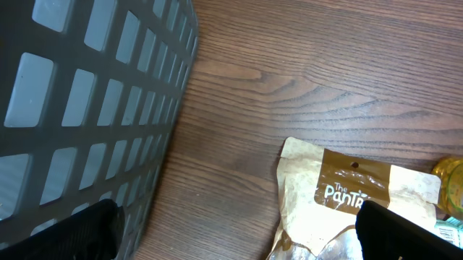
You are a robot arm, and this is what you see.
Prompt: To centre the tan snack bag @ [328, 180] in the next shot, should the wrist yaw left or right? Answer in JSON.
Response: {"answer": "right"}

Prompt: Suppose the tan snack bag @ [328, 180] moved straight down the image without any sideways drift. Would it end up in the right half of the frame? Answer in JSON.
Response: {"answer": "yes"}

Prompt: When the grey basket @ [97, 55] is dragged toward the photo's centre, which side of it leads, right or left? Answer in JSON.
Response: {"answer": "right"}

